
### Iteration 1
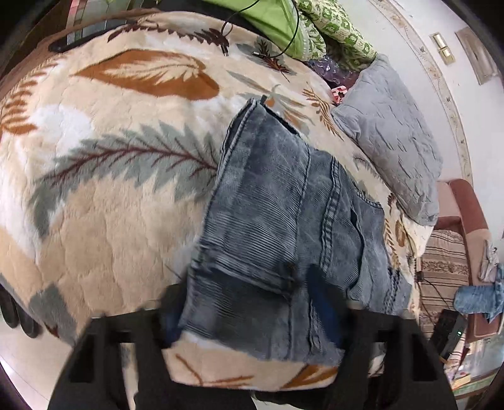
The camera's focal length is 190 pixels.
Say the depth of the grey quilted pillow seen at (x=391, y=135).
42.1 cm
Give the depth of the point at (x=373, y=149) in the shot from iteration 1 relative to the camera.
46.6 cm

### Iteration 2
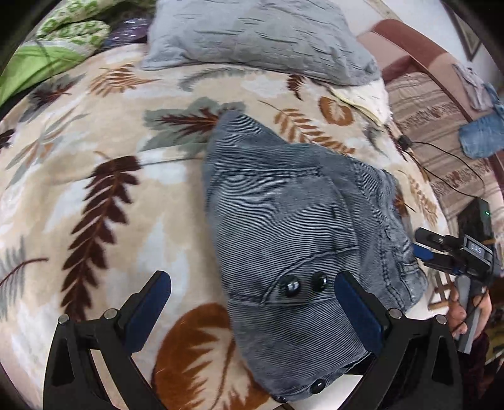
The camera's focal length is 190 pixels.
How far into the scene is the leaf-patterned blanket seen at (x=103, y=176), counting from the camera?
14.9 cm
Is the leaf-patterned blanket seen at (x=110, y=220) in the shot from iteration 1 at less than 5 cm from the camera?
No
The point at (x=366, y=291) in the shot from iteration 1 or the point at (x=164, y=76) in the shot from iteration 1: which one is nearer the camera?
The point at (x=164, y=76) in the shot from iteration 1
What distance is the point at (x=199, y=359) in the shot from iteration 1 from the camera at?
10.8 cm
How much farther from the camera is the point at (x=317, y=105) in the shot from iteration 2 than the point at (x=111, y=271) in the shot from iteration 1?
27.1 cm
